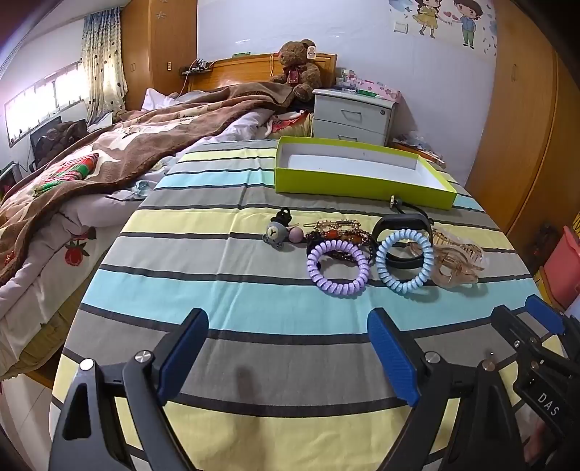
**Of point x=349, y=310 and point x=386, y=213, which has the smaller depth?**
point x=349, y=310

**Point x=217, y=125 closer than point x=199, y=281? (Y/N)**
N

**Would you say point x=178, y=194 sits under 220 millimetres away from the camera? (Y/N)**
N

**Q: distance between point x=199, y=281 and point x=178, y=194 in mm?**
164

